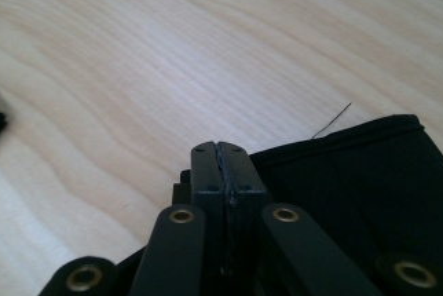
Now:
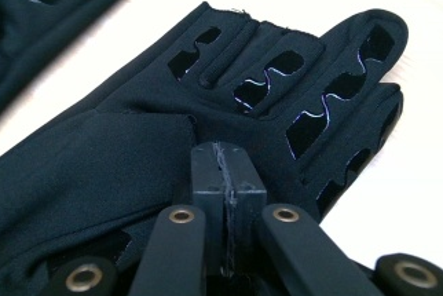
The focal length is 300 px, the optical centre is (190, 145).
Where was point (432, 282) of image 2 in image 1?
on the gripper
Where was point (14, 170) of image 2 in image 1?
out of view
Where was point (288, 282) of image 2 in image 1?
on the gripper
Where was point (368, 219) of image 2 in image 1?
out of view
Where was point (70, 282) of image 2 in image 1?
on the gripper
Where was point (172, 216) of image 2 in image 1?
on the gripper
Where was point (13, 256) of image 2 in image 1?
out of view
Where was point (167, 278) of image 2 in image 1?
on the gripper
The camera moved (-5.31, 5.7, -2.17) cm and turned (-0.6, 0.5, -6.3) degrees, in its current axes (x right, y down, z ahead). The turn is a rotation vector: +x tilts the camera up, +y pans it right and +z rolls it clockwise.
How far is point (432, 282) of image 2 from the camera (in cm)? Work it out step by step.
Match in image 1: it moves with the camera, so can't triangulate
Depth: about 5.1 cm
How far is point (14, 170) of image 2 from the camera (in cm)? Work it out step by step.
Match in image 1: out of view, so can't triangulate
Depth: about 10.7 cm
